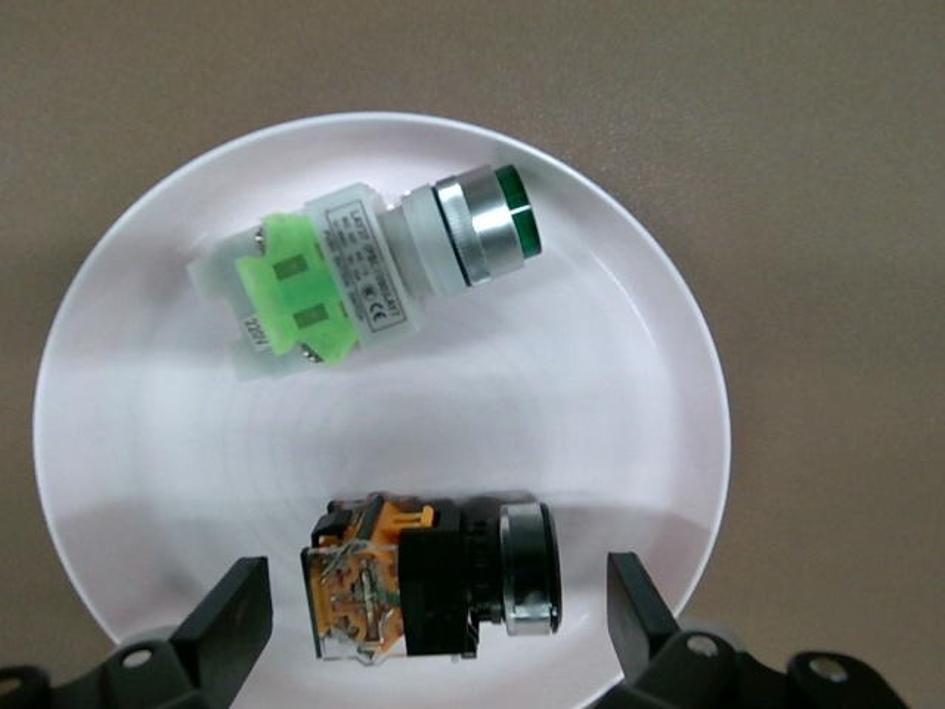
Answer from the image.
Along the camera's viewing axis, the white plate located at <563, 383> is seven inches out.
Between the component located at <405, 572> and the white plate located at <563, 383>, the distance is three inches.
